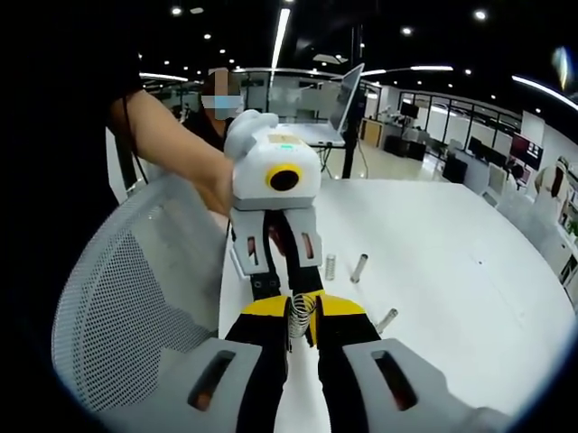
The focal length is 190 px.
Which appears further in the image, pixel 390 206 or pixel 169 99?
pixel 169 99

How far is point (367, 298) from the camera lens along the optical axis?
26.8 centimetres

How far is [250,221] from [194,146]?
0.450 ft

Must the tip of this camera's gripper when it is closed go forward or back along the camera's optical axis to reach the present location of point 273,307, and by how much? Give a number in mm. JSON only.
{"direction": "back", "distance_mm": 32}

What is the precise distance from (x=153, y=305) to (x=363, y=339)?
0.228 metres

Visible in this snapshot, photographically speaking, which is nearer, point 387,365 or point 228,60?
point 387,365

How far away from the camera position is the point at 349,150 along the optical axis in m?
0.725

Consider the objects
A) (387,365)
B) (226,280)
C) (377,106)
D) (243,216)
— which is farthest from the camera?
(377,106)

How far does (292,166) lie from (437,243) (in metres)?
0.449

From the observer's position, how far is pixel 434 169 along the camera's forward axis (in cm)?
376.8

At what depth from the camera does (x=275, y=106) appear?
15.774 feet

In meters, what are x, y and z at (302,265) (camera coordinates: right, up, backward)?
(0.005, -0.044, -0.159)

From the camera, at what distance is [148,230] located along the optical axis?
19.6 cm

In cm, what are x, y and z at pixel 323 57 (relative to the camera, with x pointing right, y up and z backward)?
(74.1, 423.8, -388.2)

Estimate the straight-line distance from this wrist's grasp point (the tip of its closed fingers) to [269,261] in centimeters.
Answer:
4.8

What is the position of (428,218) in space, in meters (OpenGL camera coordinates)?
(0.398, -0.016, -0.480)

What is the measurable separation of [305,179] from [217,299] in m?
0.252

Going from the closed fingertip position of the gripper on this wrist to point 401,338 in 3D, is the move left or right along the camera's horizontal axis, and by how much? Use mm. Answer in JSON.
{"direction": "right", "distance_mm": 146}

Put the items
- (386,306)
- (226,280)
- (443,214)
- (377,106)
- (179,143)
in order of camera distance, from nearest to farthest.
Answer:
(179,143)
(386,306)
(226,280)
(443,214)
(377,106)

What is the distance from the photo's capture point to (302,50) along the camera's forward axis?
3.805m

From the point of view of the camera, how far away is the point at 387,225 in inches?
17.47

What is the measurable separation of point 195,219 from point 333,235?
277mm

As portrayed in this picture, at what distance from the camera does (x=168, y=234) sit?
230 millimetres

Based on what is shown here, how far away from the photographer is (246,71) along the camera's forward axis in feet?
14.015

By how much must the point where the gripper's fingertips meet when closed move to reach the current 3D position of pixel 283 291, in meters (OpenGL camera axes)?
(-0.024, -0.058, -0.151)

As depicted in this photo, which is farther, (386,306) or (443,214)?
(443,214)

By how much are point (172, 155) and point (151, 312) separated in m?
0.199
